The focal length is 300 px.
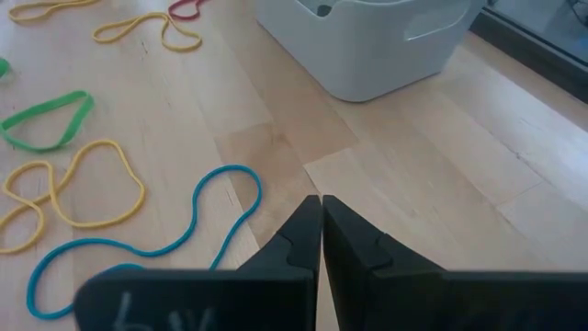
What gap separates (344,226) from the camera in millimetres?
81

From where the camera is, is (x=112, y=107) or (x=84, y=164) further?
(x=112, y=107)

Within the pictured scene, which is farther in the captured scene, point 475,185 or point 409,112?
point 409,112

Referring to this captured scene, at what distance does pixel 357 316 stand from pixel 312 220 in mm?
26

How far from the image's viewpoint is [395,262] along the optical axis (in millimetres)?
62

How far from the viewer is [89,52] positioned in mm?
277

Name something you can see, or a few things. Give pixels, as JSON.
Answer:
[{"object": "blue band", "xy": [147, 253]}]

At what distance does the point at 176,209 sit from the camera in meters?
0.18

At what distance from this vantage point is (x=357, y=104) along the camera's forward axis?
239 millimetres

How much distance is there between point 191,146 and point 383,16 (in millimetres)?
149

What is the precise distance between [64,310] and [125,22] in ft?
0.94

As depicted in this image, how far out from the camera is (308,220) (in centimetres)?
8.2

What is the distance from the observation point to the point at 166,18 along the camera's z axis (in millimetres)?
318

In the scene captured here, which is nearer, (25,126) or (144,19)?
(25,126)

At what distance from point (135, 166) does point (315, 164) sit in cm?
11.9

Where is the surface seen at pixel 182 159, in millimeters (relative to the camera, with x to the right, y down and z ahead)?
(-75, -5, 200)

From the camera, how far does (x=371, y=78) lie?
219 millimetres

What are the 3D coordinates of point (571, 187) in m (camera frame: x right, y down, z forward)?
(0.181, 0.014, 0.193)
